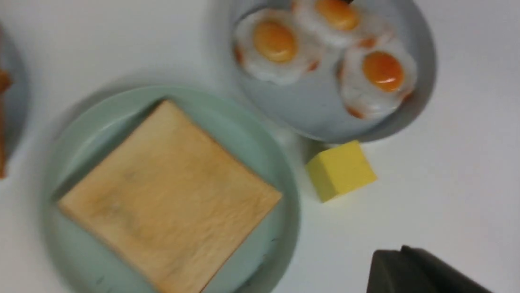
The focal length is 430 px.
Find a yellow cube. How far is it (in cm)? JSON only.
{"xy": [339, 170], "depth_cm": 31.9}
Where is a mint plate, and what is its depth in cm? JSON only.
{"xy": [85, 136], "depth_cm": 32.5}
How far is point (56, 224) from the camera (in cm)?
31.2
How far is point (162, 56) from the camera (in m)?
0.363
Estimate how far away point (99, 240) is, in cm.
31.4
